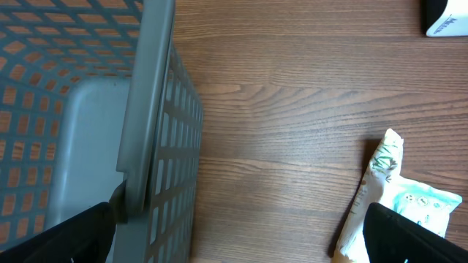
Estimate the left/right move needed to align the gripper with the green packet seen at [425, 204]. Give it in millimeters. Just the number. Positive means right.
+257
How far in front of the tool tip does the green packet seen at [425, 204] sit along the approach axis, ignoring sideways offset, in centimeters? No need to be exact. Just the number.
17
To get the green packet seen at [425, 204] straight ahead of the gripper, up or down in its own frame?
down
